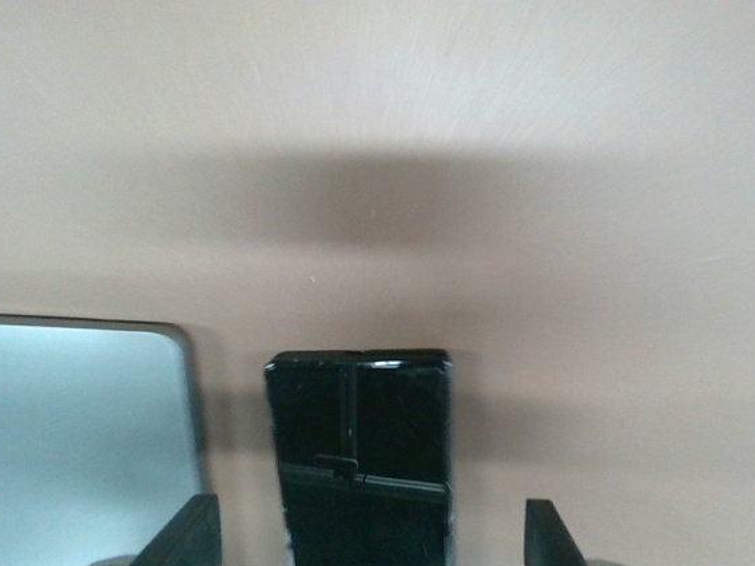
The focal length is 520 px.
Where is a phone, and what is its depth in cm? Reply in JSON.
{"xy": [360, 417], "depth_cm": 18.8}
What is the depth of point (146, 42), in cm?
16.2
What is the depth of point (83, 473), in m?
0.20
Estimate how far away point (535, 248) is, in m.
0.18
